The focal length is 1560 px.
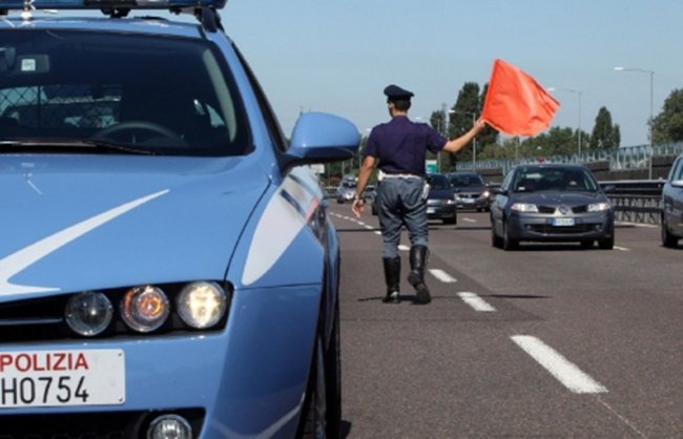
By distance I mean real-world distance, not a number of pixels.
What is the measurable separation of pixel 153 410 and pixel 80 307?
0.30 m

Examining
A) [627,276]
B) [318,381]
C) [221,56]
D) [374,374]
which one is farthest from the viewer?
[627,276]

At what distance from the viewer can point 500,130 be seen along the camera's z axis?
9.66 m

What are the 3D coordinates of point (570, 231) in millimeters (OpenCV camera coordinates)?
(3475, 184, 23703)

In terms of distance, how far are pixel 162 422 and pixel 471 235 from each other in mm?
27621

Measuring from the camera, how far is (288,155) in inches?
201

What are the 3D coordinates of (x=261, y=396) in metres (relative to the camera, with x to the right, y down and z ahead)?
(-0.20, 0.44, 3.86)

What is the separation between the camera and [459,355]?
9070mm

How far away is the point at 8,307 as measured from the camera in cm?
369

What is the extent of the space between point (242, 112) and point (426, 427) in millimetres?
1906

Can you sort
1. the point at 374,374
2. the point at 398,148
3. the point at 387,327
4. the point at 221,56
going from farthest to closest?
the point at 398,148, the point at 387,327, the point at 374,374, the point at 221,56

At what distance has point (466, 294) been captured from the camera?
14.0 m

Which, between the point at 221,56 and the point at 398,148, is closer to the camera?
the point at 221,56

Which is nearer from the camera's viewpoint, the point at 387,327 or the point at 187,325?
the point at 187,325

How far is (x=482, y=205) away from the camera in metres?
55.0

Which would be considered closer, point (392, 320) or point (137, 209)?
point (137, 209)

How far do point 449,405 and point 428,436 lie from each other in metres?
0.82

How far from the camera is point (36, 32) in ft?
18.7

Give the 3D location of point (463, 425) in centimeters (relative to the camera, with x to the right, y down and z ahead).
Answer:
(52, 87, 657)

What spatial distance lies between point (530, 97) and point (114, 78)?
4822 mm

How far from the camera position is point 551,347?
9.48 metres

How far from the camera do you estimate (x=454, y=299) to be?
13422 millimetres

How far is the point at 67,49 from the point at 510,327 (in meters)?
5.80
